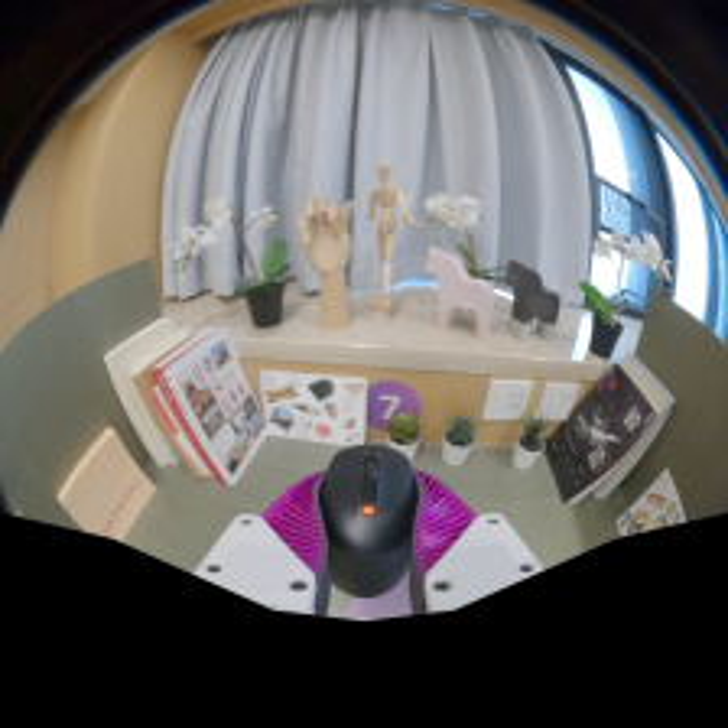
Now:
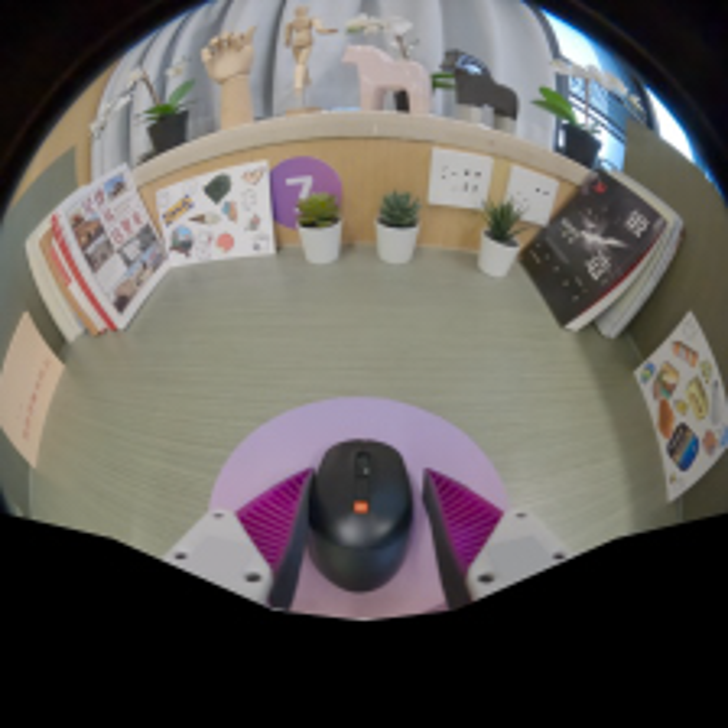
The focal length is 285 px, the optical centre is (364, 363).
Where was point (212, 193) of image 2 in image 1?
[316, 391]
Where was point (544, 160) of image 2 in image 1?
[571, 372]
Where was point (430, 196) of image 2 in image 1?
[484, 414]
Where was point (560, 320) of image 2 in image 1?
[564, 497]
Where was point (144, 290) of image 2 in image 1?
[249, 454]
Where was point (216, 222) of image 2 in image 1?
[317, 414]
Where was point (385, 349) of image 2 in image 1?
hidden
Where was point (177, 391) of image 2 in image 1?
hidden
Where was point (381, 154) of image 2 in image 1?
[453, 384]
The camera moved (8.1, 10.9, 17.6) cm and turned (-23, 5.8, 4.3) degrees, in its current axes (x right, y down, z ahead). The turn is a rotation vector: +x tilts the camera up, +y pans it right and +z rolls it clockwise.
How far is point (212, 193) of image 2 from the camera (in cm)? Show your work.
Same point in image 1: (316, 391)
Lens distortion: too large to triangulate
Depth ≈ 32.2 cm
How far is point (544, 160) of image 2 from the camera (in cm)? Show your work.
Same point in image 1: (571, 372)
Lens distortion: too large to triangulate
Depth ≈ 26.8 cm
